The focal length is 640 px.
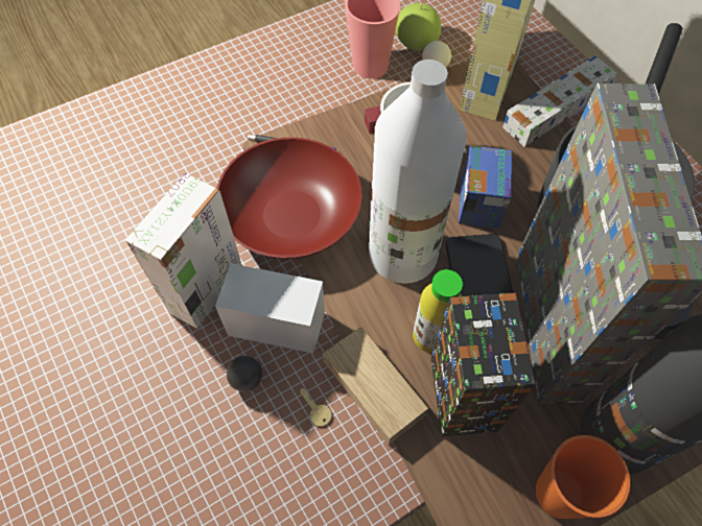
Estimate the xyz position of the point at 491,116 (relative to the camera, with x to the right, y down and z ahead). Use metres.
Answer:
(0.203, -0.212, 0.920)

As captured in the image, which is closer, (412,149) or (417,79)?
(417,79)

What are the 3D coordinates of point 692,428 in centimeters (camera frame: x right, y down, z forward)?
(28.5, 13.8, 52.3)

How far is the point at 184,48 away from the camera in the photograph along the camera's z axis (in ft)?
7.061

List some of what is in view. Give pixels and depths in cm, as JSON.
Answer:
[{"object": "box", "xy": [609, 246], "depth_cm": 52.1}, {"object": "bottle", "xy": [435, 308], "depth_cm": 66.2}, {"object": "ball", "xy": [438, 52], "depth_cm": 93.6}, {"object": "cup", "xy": [583, 480], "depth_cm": 66.7}]

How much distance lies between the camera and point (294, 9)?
2.247m

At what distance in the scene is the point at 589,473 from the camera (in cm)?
65.1

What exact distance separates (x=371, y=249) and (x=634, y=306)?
358mm

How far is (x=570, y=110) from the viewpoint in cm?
91.2

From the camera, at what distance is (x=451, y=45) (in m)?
1.000

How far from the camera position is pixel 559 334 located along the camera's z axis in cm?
64.8

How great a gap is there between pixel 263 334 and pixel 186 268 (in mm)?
120

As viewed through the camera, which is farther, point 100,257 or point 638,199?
point 100,257

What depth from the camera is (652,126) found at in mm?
523

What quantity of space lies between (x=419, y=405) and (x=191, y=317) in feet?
0.902

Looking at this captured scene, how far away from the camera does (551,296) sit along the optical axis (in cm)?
67.5

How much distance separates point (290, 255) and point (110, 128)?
35.4cm
